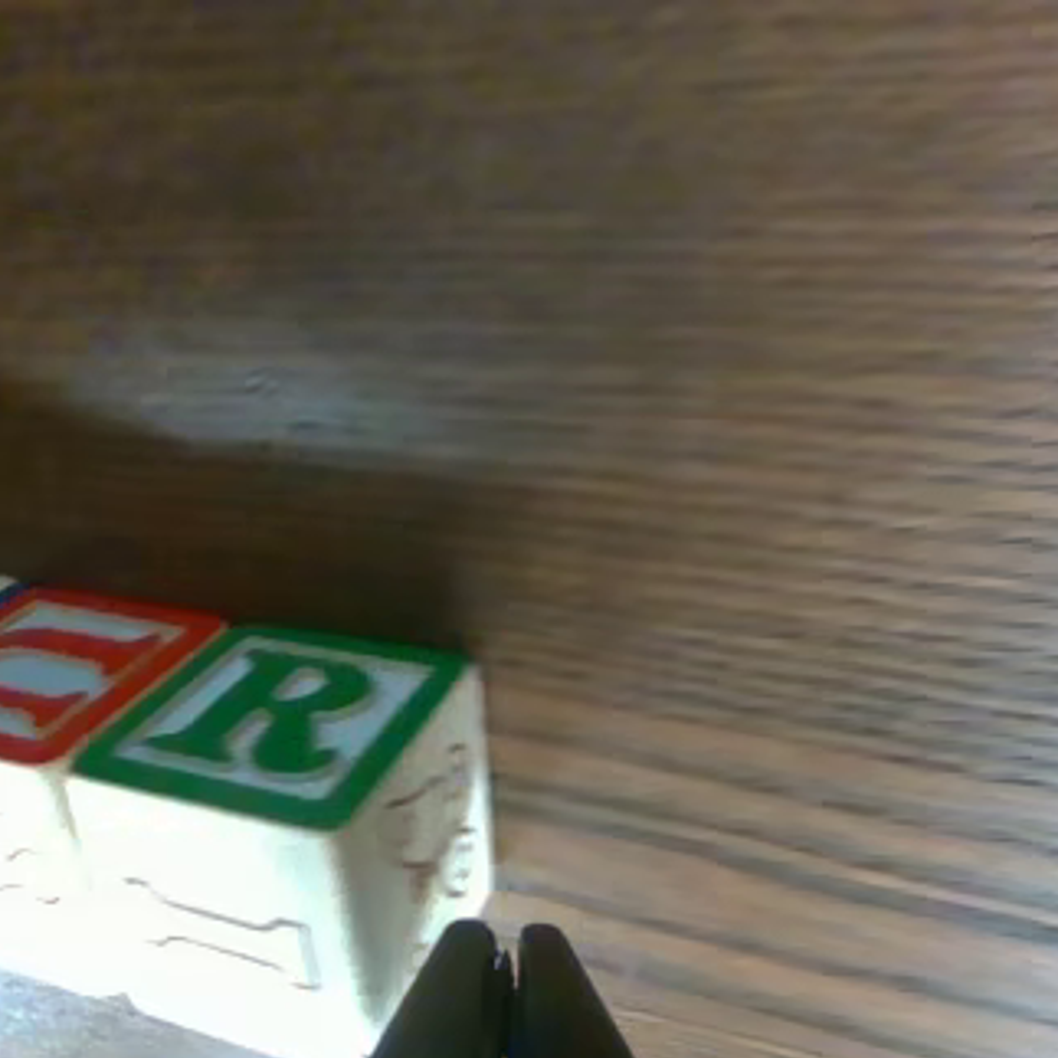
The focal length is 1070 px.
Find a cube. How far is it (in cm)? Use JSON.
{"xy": [280, 787], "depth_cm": 9.3}
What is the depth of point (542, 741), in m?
0.112
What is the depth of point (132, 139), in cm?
9.9
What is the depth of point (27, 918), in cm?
10.8
